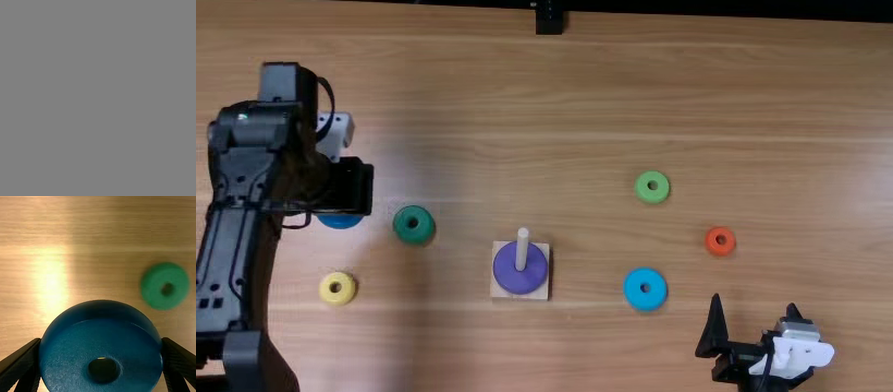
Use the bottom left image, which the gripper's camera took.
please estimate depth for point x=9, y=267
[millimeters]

181

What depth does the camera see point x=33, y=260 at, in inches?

7.1

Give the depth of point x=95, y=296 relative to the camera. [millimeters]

201

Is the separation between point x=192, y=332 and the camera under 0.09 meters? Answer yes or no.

no

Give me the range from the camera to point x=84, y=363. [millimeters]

76

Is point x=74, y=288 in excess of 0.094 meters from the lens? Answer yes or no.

yes

